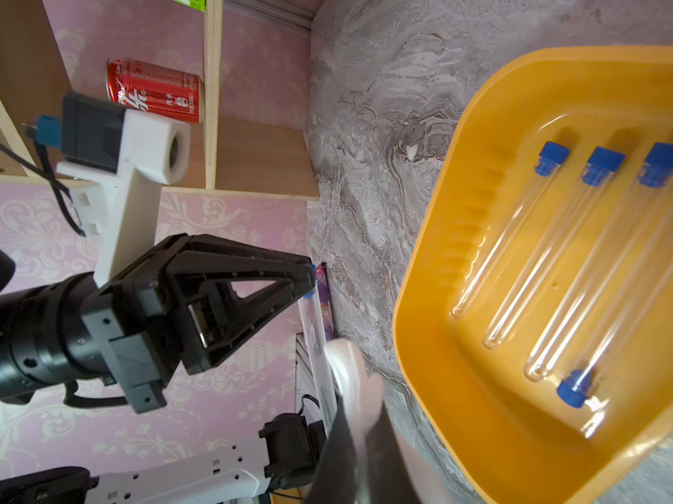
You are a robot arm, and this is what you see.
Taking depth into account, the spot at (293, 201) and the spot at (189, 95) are 33 cm apart.
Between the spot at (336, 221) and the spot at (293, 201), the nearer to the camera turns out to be the spot at (336, 221).
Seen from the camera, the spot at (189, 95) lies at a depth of 43 cm.
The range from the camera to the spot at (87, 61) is 54 cm.
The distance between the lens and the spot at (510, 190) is 22 cm.
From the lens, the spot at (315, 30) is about 61 cm away.
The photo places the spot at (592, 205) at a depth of 17 cm.
